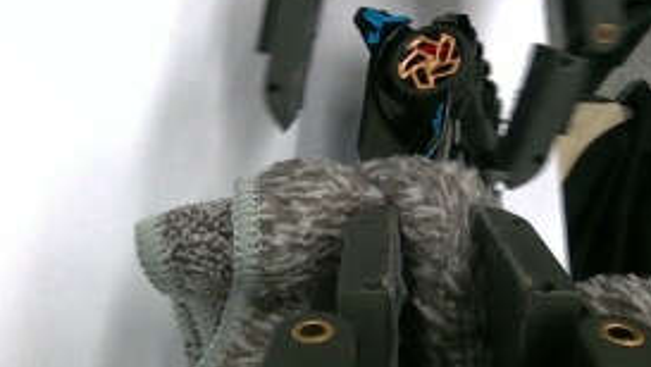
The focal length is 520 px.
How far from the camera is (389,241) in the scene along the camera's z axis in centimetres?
8.1

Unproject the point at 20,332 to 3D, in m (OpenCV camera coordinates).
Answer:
(-0.087, 0.043, 0.157)

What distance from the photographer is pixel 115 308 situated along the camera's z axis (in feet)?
0.533

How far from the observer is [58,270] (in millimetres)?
164

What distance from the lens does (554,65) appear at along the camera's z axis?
134 millimetres

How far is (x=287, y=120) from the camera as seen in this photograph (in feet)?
0.484

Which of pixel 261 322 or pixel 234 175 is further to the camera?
pixel 234 175

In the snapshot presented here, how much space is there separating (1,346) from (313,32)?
4.93 inches

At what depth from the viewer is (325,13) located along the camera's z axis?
211 millimetres

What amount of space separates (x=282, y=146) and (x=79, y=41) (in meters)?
0.078

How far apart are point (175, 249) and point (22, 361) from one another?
93mm

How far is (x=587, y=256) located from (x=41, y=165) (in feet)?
0.878

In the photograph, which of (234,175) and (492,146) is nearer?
(492,146)

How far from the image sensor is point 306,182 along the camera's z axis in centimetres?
9.2

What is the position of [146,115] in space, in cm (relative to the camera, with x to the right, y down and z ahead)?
(-6.0, -2.3, 18.5)

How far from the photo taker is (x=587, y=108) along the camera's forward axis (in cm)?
34.9

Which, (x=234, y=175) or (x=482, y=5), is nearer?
(x=234, y=175)

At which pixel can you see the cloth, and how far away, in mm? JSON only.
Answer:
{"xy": [242, 275], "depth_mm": 91}
